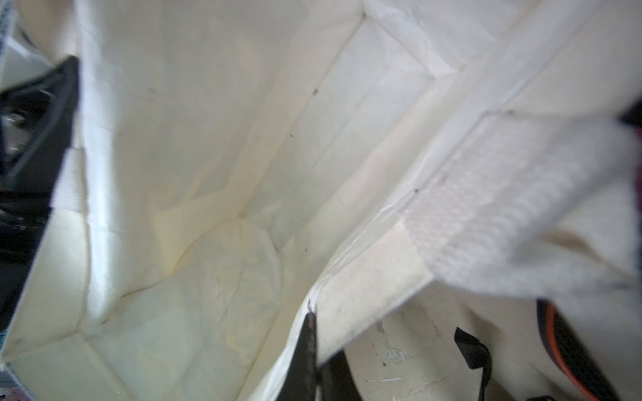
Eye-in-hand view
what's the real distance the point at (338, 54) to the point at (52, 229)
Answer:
around 23.8 centimetres
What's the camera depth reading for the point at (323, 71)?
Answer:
around 22.3 centimetres
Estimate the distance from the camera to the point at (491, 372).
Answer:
around 16.6 centimetres
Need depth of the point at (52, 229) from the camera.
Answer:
around 13.2 centimetres
